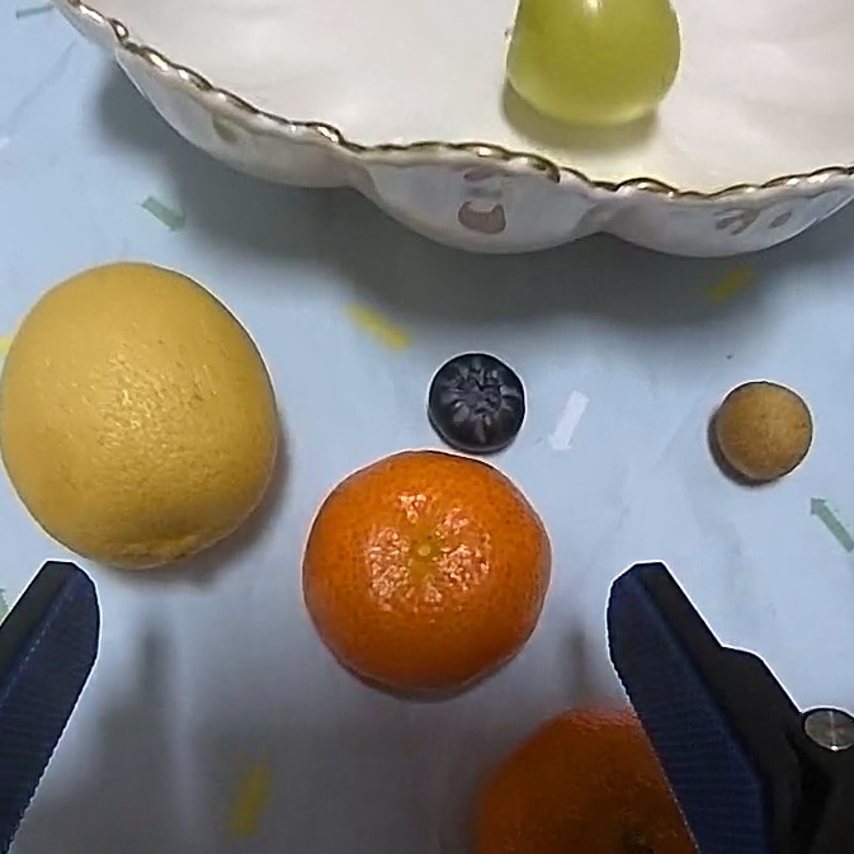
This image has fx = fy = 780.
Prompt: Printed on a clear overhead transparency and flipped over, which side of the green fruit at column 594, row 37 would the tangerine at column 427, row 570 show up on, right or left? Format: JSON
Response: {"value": "right"}

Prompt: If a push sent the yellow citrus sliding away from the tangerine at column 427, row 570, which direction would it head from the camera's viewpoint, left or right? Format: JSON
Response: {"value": "left"}

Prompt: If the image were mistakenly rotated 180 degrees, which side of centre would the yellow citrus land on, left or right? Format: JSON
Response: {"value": "right"}

